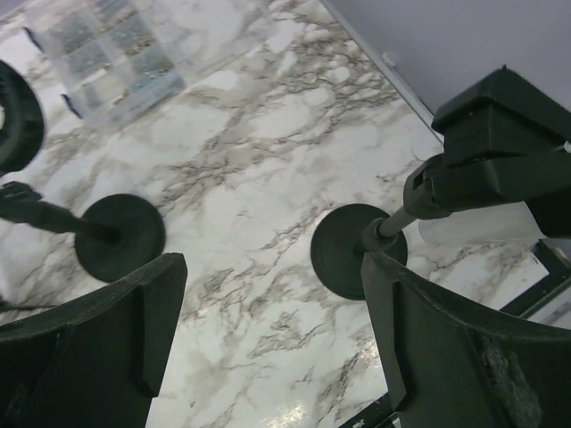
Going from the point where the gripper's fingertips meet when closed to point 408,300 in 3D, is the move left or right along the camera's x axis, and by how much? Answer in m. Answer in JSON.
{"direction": "right", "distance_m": 0.039}

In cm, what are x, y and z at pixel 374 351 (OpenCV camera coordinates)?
(9.5, 15.0, 38.5)

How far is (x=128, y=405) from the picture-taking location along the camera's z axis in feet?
0.313

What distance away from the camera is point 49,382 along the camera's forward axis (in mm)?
65

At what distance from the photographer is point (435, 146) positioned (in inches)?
16.75

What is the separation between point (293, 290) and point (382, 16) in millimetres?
362

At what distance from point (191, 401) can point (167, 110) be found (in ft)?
1.170

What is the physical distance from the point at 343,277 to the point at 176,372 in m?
0.217

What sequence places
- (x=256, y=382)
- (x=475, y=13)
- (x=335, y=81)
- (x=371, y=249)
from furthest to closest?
(x=335, y=81) → (x=256, y=382) → (x=475, y=13) → (x=371, y=249)

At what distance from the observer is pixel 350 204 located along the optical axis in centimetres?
40.8

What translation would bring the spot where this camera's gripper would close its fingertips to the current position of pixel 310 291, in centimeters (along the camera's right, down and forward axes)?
(3.2, 6.6, 25.3)

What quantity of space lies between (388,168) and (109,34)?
1.379ft

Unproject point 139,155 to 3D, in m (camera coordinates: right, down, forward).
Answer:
(-0.190, -0.077, 0.448)

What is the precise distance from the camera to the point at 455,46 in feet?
1.234

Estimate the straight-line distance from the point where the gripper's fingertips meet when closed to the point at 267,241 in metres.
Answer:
0.268

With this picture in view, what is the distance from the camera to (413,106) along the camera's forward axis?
0.443 m

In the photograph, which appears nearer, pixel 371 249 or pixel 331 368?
pixel 371 249

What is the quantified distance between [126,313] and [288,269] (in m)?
0.318

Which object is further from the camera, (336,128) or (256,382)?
(336,128)

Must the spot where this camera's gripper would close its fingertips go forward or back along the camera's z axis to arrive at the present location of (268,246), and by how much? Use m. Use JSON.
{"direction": "forward", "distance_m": 0.266}

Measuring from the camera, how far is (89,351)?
78 mm

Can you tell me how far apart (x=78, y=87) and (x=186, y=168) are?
0.648ft

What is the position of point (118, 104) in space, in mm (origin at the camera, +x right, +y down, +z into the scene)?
(-224, -147, 459)

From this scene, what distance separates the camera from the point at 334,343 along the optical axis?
0.389 metres

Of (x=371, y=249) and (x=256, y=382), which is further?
(x=256, y=382)

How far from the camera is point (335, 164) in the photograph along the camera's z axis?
0.429 metres

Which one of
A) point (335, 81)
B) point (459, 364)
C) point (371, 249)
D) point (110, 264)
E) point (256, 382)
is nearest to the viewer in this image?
point (459, 364)
